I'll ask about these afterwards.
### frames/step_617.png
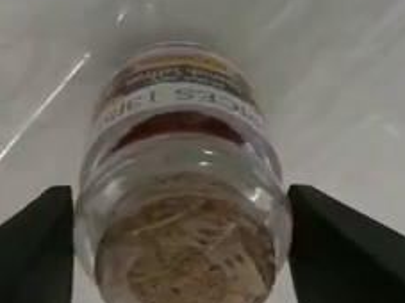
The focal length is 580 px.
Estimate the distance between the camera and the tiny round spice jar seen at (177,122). 9.9 centimetres.
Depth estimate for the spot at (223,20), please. 13.8 centimetres.
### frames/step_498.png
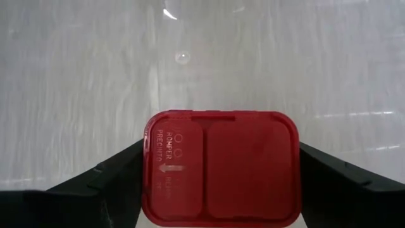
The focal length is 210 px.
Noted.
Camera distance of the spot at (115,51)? 17.8 centimetres.
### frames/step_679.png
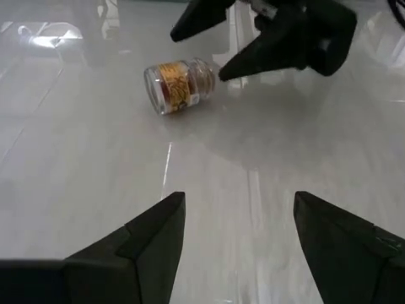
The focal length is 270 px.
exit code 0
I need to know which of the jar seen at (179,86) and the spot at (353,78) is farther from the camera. The spot at (353,78).
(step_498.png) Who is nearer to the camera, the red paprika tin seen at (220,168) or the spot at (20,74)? The red paprika tin seen at (220,168).
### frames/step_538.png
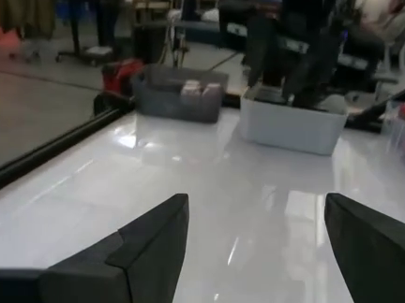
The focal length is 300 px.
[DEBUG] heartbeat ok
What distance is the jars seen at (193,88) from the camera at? 63.6 centimetres.
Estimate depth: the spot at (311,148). 53.4 centimetres.
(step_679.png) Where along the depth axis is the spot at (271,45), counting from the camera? 21.5 centimetres.
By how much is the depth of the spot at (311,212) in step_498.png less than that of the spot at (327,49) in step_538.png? 23.0 centimetres.
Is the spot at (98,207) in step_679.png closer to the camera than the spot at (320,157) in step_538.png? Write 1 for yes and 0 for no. 1
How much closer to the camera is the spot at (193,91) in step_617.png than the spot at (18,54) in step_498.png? 7.4 centimetres.
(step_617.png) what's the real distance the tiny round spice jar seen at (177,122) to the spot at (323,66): 6.0 centimetres.
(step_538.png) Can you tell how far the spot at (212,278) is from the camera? 29.7 centimetres.
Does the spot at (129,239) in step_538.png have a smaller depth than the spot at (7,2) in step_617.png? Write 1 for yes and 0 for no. 1
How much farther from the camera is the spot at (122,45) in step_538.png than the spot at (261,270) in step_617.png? 417.1 centimetres.
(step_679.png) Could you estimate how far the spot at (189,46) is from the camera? 33.4 centimetres.
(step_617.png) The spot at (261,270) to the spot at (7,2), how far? 8.7 centimetres.
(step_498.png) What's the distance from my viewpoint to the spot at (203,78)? 17.3 centimetres.
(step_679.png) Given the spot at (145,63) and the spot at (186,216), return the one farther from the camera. The spot at (145,63).
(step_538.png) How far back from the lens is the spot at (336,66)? 32.8 centimetres.
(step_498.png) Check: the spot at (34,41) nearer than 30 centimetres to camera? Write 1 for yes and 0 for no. 1
